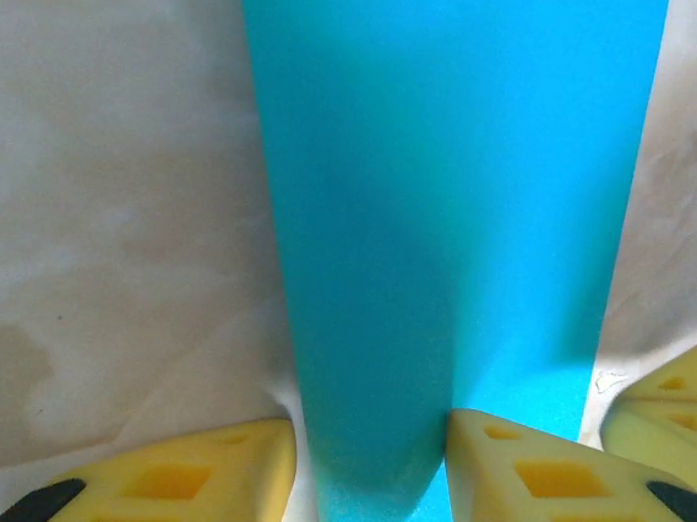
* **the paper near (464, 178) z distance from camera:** 8.4 centimeters
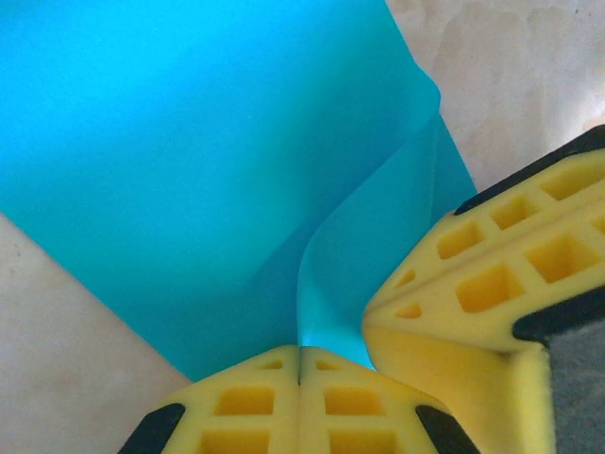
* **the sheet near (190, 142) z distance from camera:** 7.9 centimeters
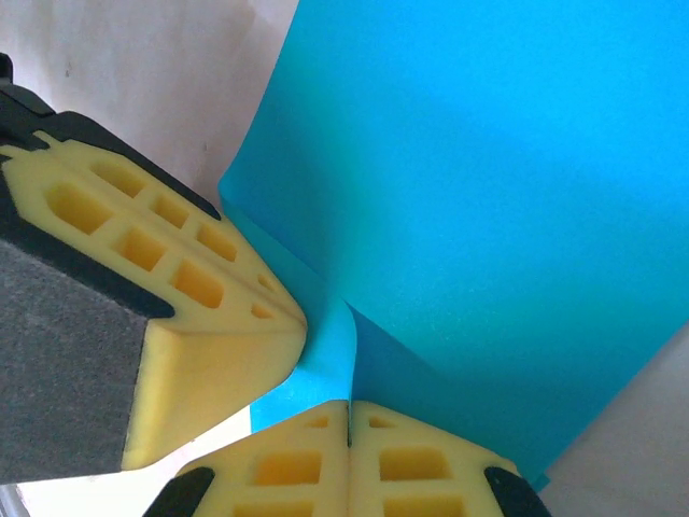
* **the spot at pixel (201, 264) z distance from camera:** 8.4 centimeters
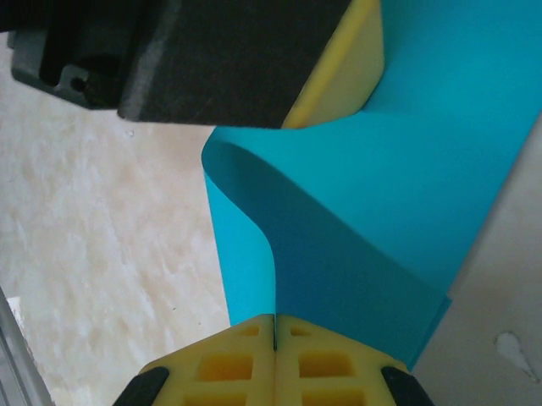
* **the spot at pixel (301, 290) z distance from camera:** 11.3 centimeters
